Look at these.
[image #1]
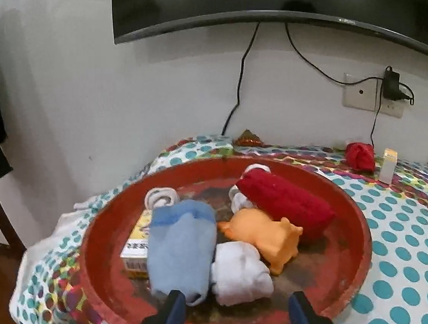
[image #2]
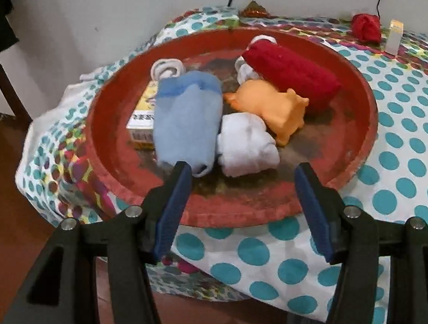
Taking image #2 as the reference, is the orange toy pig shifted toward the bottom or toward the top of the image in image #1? Toward the bottom
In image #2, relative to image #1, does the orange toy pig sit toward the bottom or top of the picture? Top
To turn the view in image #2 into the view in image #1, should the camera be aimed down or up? Up
